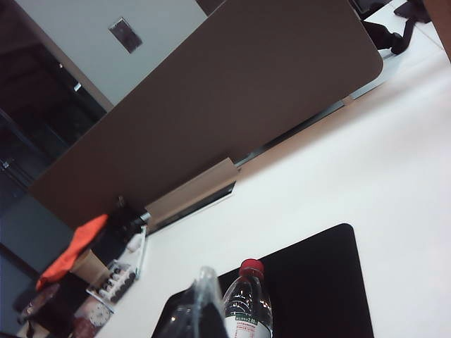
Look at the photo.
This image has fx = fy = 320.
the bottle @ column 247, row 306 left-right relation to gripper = right
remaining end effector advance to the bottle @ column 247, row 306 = 6.3 in
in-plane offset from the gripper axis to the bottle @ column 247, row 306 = 1.0 in right / 9.1 in down
